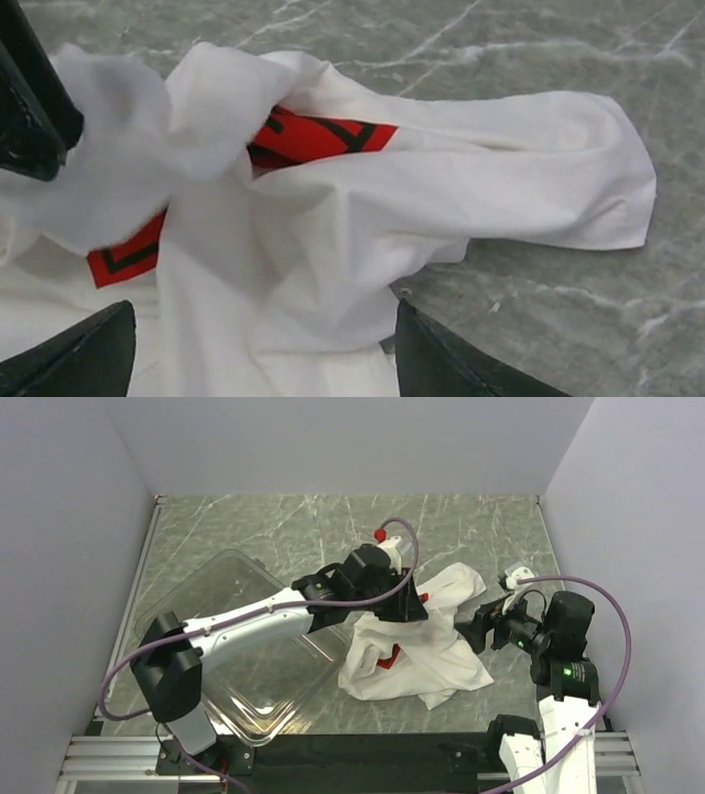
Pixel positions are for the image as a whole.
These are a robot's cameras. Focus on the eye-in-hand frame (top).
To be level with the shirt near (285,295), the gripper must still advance 95mm.
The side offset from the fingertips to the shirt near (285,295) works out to 7mm to the right.
